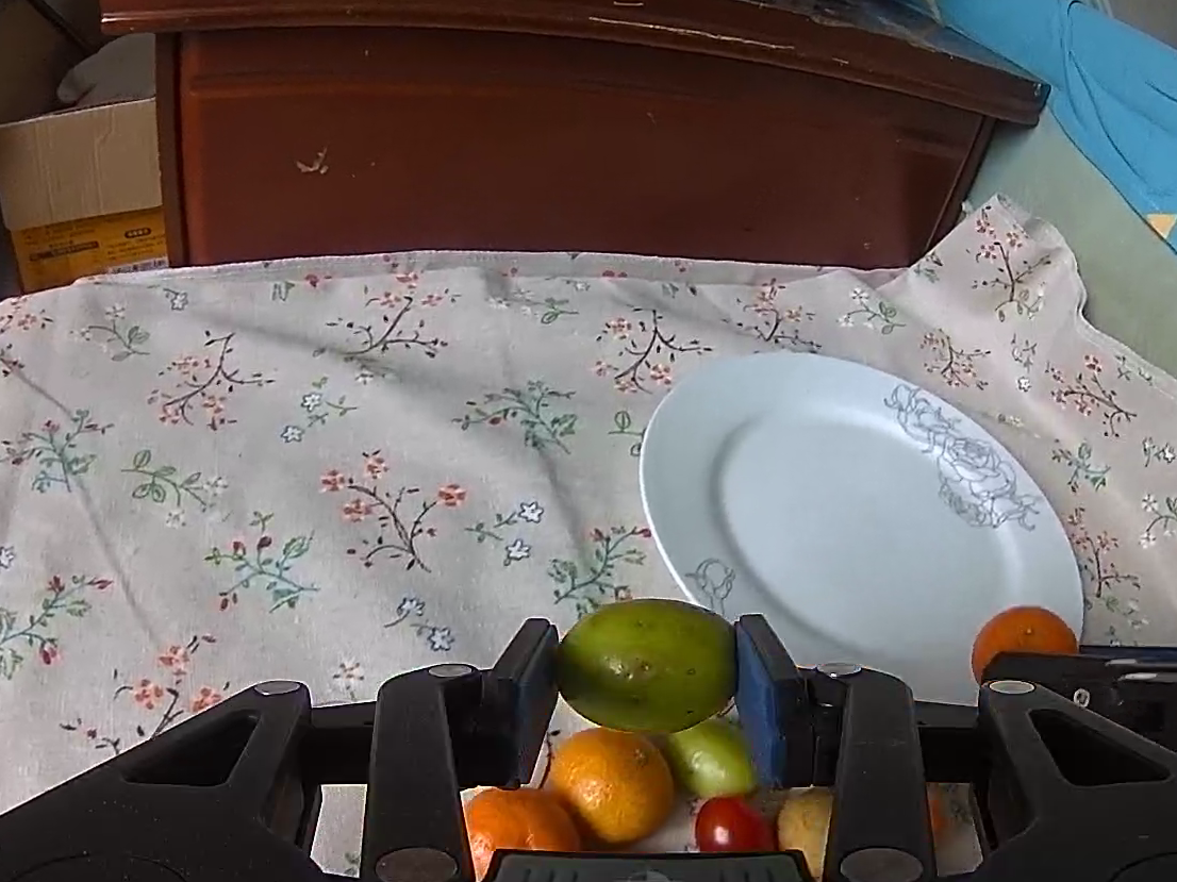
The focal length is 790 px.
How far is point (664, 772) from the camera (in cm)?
21.1
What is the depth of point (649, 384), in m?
0.369
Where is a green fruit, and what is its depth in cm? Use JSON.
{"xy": [646, 664], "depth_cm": 13.7}
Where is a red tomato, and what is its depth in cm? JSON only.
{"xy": [729, 827], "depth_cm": 20.3}
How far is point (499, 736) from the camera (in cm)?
10.3
